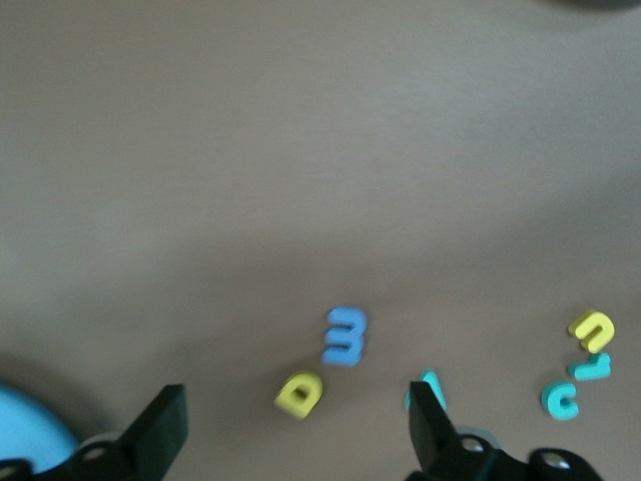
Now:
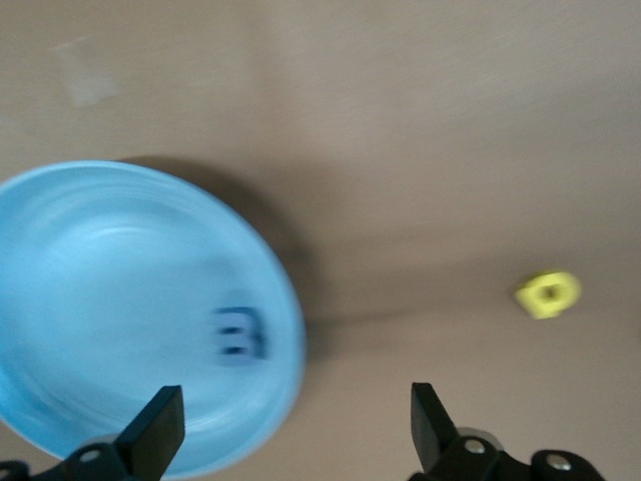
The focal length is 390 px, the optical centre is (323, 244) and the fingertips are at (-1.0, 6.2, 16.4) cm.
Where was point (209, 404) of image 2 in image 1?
out of view
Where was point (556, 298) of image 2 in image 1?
[306, 397]
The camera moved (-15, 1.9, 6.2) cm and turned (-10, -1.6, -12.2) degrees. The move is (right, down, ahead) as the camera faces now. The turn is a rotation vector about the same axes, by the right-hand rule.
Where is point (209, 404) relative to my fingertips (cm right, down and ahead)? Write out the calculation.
Same point in image 1: out of view, so can't triangulate
Estimated depth ≈ 24.6 cm
Right of the camera = (x − centre x) × depth / focal length = (209 − 323) × 24.6 / 390 = -7.2 cm
Down from the camera = (y − centre y) × depth / focal length = (404 − 244) × 24.6 / 390 = 10.1 cm
From the fingertips = (right, down, depth) − fingertips = (-7.2, 10.1, 24.6) − (-1.0, 6.2, 16.4) = (-6.2, 3.9, 8.2) cm
Would the fingertips close on that exact spot? no
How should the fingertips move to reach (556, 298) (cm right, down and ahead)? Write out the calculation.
Same point in image 1: (306, 397)
Lens distortion: small
Corrected for the turn = (306, 397) rotated by (10, 1.6, 12.2) degrees = (294, 318)
Parallax in x = 294 − 556 = -262 px
Pixels from centre = 294 − 323 = -29 px
Depth = (focal length × move right − pixels from centre × move ahead) / parallax = (390 × (-15) − (-29) × 6.2) / (-262) = (-5850 − (-179.8)) / (-262) = -5670.2 / (-262) = 21.6 cm
Right of the camera = (x − centre x) × depth / focal length = (556 − 323) × 21.6 / 390 = 12.9 cm
Down from the camera = (y − centre y) × depth / focal length = (298 − 244) × 21.6 / 390 = 3.0 cm
From the fingertips = (right, down, depth) − fingertips = (12.9, 3.0, 21.6) − (-1.0, 6.2, 16.4) = (13.9, -3.2, 5.2) cm
Would the fingertips close on that exact spot? no
